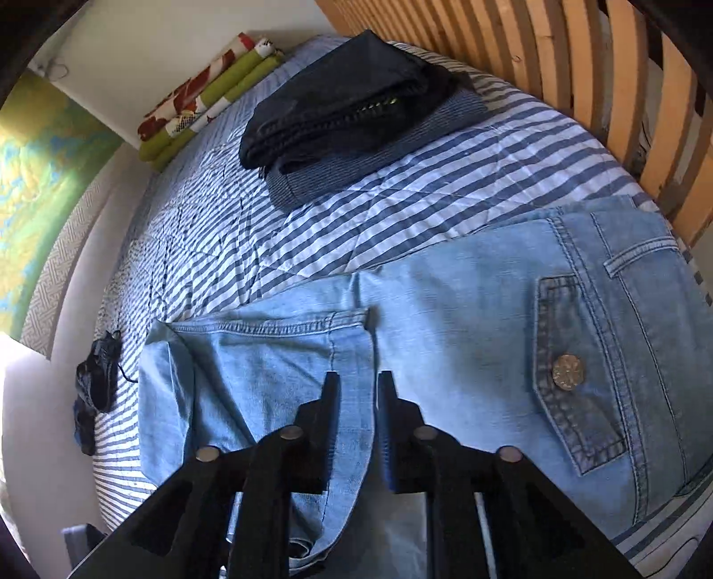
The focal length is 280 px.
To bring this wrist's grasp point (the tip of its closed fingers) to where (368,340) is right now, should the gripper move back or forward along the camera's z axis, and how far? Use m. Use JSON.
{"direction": "forward", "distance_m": 0.060}

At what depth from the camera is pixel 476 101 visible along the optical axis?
0.198 m

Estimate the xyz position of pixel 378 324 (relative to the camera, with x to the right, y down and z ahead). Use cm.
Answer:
(1.7, 1.5, 19.4)

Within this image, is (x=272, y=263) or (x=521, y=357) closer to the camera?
(x=521, y=357)

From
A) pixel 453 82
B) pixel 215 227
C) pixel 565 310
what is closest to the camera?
pixel 565 310

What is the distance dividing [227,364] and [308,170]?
210 mm

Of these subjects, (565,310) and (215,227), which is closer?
(565,310)

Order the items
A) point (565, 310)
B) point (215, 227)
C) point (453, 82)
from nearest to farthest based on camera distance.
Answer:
point (565, 310), point (453, 82), point (215, 227)

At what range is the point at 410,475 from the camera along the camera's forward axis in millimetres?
63

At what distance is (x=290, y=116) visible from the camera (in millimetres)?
213

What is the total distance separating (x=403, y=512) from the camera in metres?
0.139

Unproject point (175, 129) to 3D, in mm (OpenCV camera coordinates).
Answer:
(-915, -890, 965)

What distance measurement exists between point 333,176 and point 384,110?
84 mm

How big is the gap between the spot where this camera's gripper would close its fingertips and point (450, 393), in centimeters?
6.6

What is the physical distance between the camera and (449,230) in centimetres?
20.1

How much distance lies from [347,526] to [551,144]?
367 mm

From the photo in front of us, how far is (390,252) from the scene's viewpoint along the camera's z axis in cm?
21.9

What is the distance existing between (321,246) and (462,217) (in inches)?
5.22

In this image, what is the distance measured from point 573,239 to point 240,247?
1.151ft

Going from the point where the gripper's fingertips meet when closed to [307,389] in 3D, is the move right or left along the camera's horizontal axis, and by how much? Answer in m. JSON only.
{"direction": "left", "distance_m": 0.036}

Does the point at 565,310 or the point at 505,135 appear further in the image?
the point at 505,135

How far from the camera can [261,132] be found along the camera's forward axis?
0.221m

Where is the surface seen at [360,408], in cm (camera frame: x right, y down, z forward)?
(0.4, 7.2, 17.8)

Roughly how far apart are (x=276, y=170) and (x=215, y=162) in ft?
1.464

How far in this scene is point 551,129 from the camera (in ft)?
0.591

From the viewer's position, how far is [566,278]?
13.8cm

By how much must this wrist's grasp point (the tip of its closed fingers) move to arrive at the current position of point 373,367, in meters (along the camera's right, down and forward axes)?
(0.012, 0.007, 0.055)
